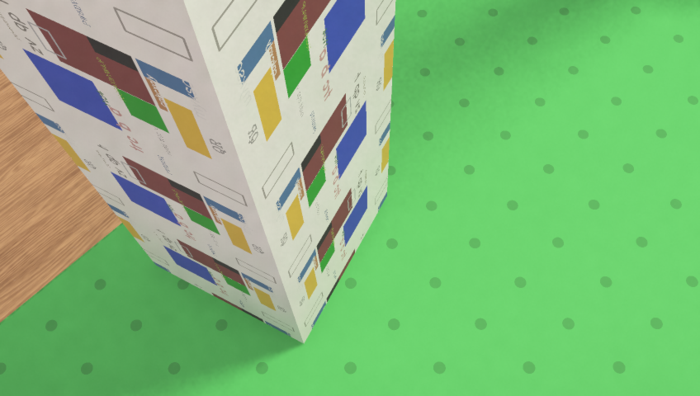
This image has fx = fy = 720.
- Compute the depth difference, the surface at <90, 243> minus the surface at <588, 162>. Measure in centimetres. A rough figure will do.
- 92 cm
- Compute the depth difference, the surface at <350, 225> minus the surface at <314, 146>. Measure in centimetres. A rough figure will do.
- 8 cm
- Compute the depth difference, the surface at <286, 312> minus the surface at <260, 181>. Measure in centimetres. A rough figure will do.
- 9 cm
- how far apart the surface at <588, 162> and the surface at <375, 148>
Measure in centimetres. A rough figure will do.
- 12 cm
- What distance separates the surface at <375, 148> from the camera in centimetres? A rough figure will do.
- 26 cm
